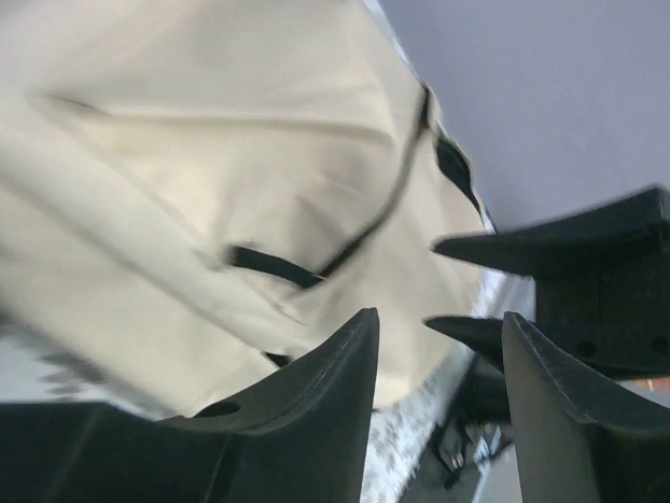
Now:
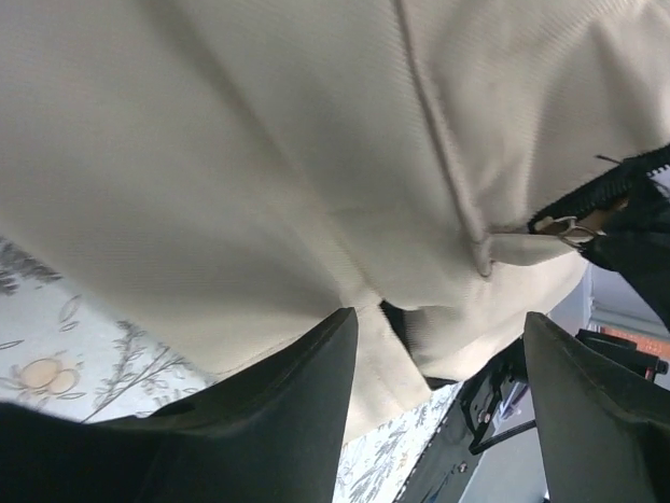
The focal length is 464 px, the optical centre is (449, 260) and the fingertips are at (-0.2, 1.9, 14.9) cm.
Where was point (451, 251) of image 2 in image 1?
[272, 314]
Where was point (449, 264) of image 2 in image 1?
[277, 321]
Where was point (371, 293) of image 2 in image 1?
[253, 349]
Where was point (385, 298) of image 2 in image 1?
[264, 350]
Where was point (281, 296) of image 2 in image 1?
[192, 356]
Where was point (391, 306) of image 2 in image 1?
[272, 354]
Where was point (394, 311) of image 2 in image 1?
[277, 358]
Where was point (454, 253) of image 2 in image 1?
[274, 315]
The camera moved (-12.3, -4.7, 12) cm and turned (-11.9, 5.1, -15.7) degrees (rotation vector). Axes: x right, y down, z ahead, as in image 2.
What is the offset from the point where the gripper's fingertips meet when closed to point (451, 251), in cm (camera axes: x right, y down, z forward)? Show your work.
Same point in image 1: (272, 314)
Lens distortion: small
With the camera's turn undone = (272, 314) rotated by (11.9, -5.1, 15.7) degrees = (226, 160)
Parallax in x = 226 - 451 = -225 px
Pixels from centre = 226 - 449 = -223 px
Depth = (focal length * move right - pixels from centre * move ahead) / parallax = (464 * (-12.3) - (-223) * 12) / (-225) = (-5707.2 - (-2676)) / (-225) = -3031.2 / (-225) = 13.5 cm
Right of the camera = (x - centre x) * depth / focal length = (451 - 449) * 13.5 / 464 = 0.1 cm
Down from the camera = (y - centre y) * depth / focal length = (251 - 260) * 13.5 / 464 = -0.3 cm
Offset = (right, down, depth) - fingertips = (0.1, -0.3, 13.5) - (-0.2, 1.9, 14.9) = (0.3, -2.2, -1.4) cm
Would closing now pinch that exact spot? no
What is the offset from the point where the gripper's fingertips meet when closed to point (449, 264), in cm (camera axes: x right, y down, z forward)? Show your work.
Same point in image 1: (277, 321)
Lens distortion: small
With the camera's turn undone = (277, 321) rotated by (11.9, -5.1, 15.7) degrees = (230, 169)
Parallax in x = 230 - 449 = -219 px
Pixels from centre = 230 - 449 = -219 px
Depth = (focal length * move right - pixels from centre * move ahead) / parallax = (464 * (-12.3) - (-219) * 12) / (-219) = (-5707.2 - (-2628)) / (-219) = -3079.2 / (-219) = 14.1 cm
Right of the camera = (x - centre x) * depth / focal length = (449 - 449) * 14.1 / 464 = 0.0 cm
Down from the camera = (y - centre y) * depth / focal length = (264 - 260) * 14.1 / 464 = 0.1 cm
Offset = (right, down, depth) - fingertips = (0.0, 0.1, 14.1) - (-0.2, 1.9, 14.9) = (0.2, -1.8, -0.8) cm
Would closing now pinch that exact spot? maybe
